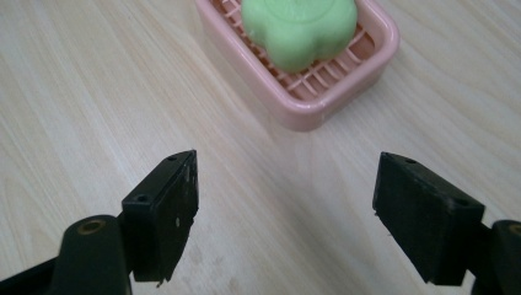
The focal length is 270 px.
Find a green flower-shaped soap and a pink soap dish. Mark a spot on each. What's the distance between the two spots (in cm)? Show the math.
Green flower-shaped soap: at (302, 28), depth ~ 13.7 cm
Pink soap dish: at (310, 101), depth ~ 14.9 cm
Gap across the image ~ 3.6 cm
Depth gap = 14.9 - 13.7 = 1.2 cm
Distance = sqrt(gap across the image**2 + depth gap**2) = sqrt(3.6**2 + 1.2**2) = 3.8 cm
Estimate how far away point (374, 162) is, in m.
0.172
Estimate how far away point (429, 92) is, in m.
0.177
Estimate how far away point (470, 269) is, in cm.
6.5
